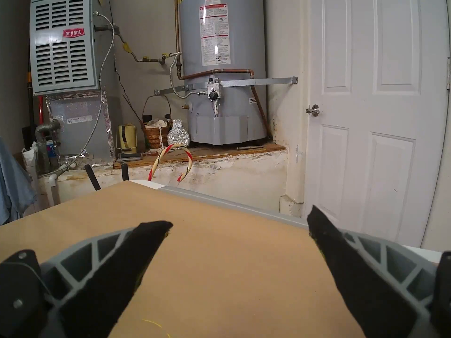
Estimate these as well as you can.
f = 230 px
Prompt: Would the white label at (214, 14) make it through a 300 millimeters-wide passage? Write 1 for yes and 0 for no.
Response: 1

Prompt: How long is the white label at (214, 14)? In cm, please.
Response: 38.6 centimeters

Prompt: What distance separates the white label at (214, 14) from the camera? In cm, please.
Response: 137.8 centimeters

